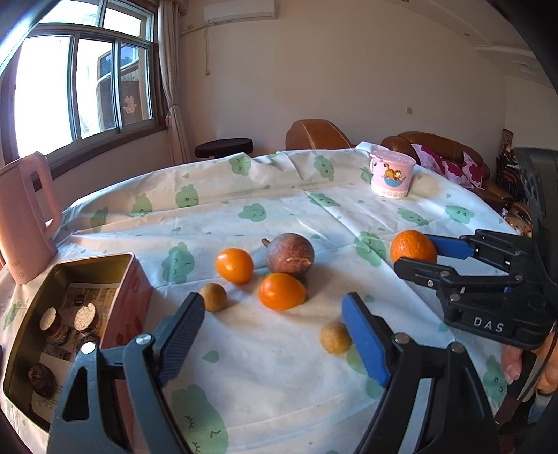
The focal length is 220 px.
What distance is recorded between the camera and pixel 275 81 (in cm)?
190.5

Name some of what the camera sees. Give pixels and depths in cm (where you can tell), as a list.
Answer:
- open pink tin (122, 300): 14.1 cm
- purple-brown passion fruit (289, 253): 19.0 cm
- pink kettle (24, 217)
- tablecloth (279, 366): 14.0 cm
- pink lidded cup (392, 174): 35.7 cm

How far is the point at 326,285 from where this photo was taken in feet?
0.676

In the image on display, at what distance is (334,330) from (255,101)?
2.508m

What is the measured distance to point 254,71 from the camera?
5.990 ft

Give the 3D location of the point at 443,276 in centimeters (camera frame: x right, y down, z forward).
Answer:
(11.0, 2.4, 10.4)

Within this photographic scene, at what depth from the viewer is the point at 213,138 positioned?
2275 millimetres

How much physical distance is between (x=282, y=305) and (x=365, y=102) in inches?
106.62

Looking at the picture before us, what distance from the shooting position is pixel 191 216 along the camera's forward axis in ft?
1.096

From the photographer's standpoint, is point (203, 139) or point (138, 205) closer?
point (138, 205)

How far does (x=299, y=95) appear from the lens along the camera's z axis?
1.999 metres

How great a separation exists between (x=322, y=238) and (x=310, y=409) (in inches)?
8.06

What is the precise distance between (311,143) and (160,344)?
1372mm

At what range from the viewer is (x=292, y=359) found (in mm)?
144

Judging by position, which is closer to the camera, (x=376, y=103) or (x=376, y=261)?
(x=376, y=261)

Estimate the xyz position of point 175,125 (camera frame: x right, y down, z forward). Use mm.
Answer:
(-1022, -1195, 1844)

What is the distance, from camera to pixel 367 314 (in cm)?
9.0

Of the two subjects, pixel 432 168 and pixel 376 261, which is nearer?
pixel 376 261
